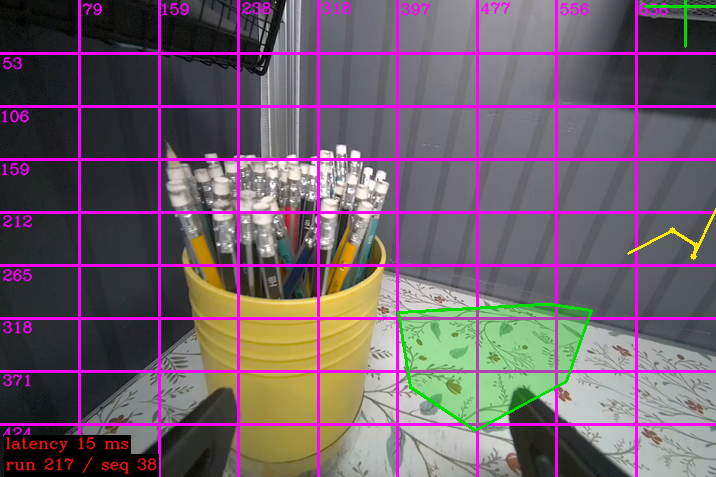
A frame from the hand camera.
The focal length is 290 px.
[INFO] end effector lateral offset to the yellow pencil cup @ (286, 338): 4.0 centimetres to the left
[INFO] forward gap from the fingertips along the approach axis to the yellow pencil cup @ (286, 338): 3.7 centimetres
